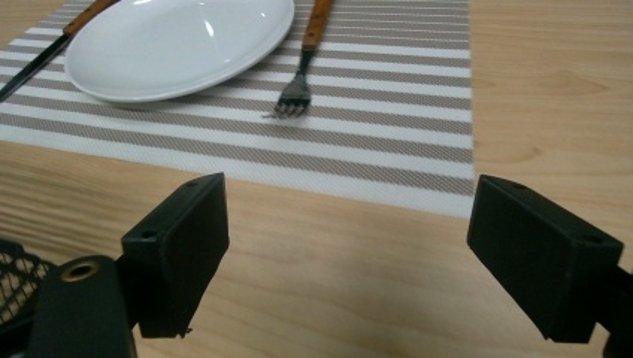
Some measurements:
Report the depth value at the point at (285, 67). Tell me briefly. About 260 millimetres.
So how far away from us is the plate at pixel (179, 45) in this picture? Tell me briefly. Its depth is about 291 millimetres.
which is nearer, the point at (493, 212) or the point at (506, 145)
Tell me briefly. Pretty sure it's the point at (493, 212).
